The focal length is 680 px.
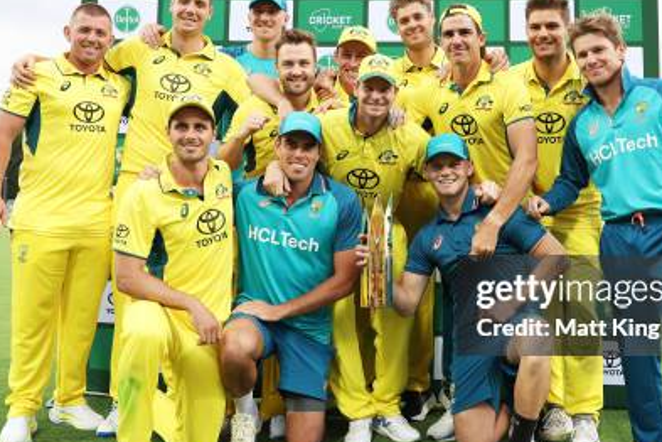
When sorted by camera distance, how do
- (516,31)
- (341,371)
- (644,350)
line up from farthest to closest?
(516,31), (341,371), (644,350)

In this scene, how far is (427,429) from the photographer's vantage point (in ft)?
15.0

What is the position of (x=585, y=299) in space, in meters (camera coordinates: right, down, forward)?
(1.57, 0.48, 4.18)

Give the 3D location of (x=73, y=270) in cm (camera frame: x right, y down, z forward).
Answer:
(-162, 31, 442)

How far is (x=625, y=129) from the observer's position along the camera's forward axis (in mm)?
3638

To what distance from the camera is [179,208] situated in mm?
3850

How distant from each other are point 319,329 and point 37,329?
1.74m

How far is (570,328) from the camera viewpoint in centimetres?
427

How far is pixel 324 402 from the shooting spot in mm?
4082

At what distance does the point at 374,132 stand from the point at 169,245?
140 centimetres

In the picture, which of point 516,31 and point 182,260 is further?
point 516,31

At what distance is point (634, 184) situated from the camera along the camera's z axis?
141 inches

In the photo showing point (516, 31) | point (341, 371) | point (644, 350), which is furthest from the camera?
point (516, 31)

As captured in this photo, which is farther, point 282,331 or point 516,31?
point 516,31

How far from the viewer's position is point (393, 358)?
14.3ft

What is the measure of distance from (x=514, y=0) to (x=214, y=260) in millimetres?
3585

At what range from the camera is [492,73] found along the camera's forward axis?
434 centimetres

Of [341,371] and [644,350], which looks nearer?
[644,350]

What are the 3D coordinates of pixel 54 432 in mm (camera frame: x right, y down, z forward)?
(-1726, 1319, 4437)

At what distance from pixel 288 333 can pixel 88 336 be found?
1.42 metres

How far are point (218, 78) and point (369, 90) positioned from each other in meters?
1.19

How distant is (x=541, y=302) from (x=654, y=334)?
607 mm

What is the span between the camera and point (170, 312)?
385cm
